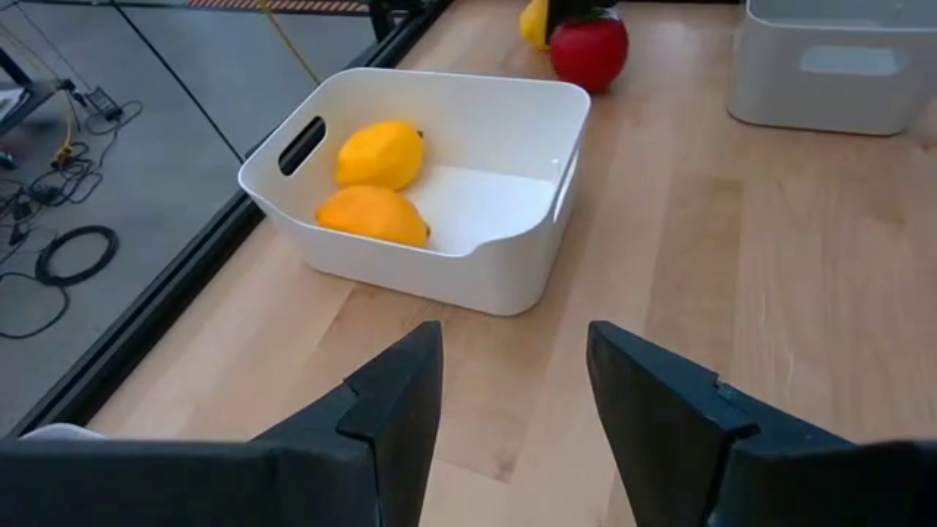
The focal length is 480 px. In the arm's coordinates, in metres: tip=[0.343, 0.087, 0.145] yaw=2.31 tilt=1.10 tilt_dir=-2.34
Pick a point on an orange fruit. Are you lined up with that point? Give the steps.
Orange fruit: at (374, 215)
Spot straight below the gripper: below the image
Error right in the image ≈ -0.084 m
Error up in the image ≈ 0.163 m
Image right, in the arm's axes = (cos(yaw), sin(yaw)) = (cos(2.31), sin(2.31)) = (-0.674, 0.739)
Image up, in the arm's axes = (-sin(yaw), cos(yaw)) = (-0.739, -0.674)
Move = error right * image right + error up * image up = -0.084 * (-0.674, 0.739) + 0.163 * (-0.739, -0.674) = (-0.064, -0.172) m
New position = tip + move = (0.343, 0.087) + (-0.064, -0.172) = (0.279, -0.085) m
Length of the move = sqrt((-0.064)^2 + (-0.172)^2) = 0.184 m
Lined up (within 0.02 m)? 0.184 >= 0.02, so no
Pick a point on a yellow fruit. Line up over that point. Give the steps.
Yellow fruit: at (381, 154)
Spot straight below the gripper: below the image
Error right in the image ≈ -0.089 m
Error up in the image ≈ 0.230 m
Image right, in the arm's axes = (cos(yaw), sin(yaw)) = (cos(2.31), sin(2.31)) = (-0.674, 0.739)
Image up, in the arm's axes = (-sin(yaw), cos(yaw)) = (-0.739, -0.674)
Move = error right * image right + error up * image up = -0.089 * (-0.674, 0.739) + 0.230 * (-0.739, -0.674) = (-0.110, -0.221) m
New position = tip + move = (0.343, 0.087) + (-0.110, -0.221) = (0.233, -0.134) m
Length of the move = sqrt((-0.110)^2 + (-0.221)^2) = 0.247 m
Lined up before moving (within 0.02 m)? 0.247 >= 0.02, so no
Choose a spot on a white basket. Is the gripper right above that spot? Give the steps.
White basket: at (505, 191)
Spot straight below the gripper: below the image
Error right in the image ≈ -0.003 m
Error up in the image ≈ 0.226 m
Image right, in the arm's axes = (cos(yaw), sin(yaw)) = (cos(2.31), sin(2.31)) = (-0.674, 0.739)
Image up, in the arm's axes = (-sin(yaw), cos(yaw)) = (-0.739, -0.674)
Move = error right * image right + error up * image up = -0.003 * (-0.674, 0.739) + 0.226 * (-0.739, -0.674) = (-0.165, -0.155) m
New position = tip + move = (0.343, 0.087) + (-0.165, -0.155) = (0.178, -0.068) m
Length of the move = sqrt((-0.165)^2 + (-0.155)^2) = 0.226 m
Lined up (within 0.02 m)? 0.226 >= 0.02, so no
